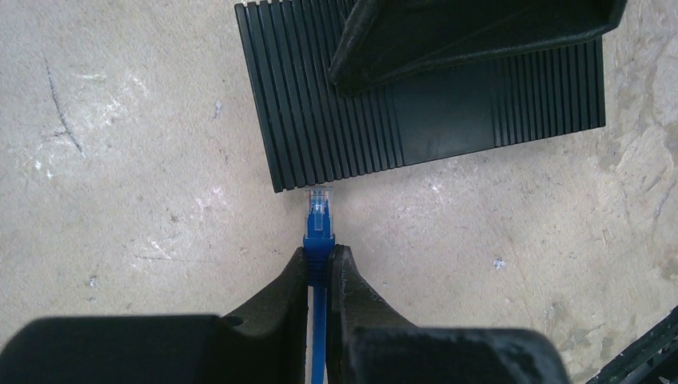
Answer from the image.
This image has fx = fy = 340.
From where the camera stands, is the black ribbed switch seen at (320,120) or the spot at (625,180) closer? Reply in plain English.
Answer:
Weighing the black ribbed switch seen at (320,120) against the spot at (625,180) for camera distance, the nearer is the black ribbed switch seen at (320,120).
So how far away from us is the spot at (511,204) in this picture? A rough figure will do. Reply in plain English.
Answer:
The scene depth at the spot at (511,204) is 7 inches.
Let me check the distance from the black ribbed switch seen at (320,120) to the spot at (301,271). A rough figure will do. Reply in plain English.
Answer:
The 3D distance between the black ribbed switch seen at (320,120) and the spot at (301,271) comes to 2 inches.
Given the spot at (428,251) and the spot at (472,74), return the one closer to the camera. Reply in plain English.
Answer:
In the comparison between the spot at (428,251) and the spot at (472,74), the closer to the camera is the spot at (472,74).
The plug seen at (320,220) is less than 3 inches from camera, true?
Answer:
Nope.
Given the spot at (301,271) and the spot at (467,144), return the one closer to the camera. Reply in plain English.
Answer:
Of the spot at (301,271) and the spot at (467,144), the camera is closer to the spot at (301,271).
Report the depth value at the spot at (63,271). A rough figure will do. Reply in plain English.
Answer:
Along the camera's viewing axis, the spot at (63,271) is 6 inches out.
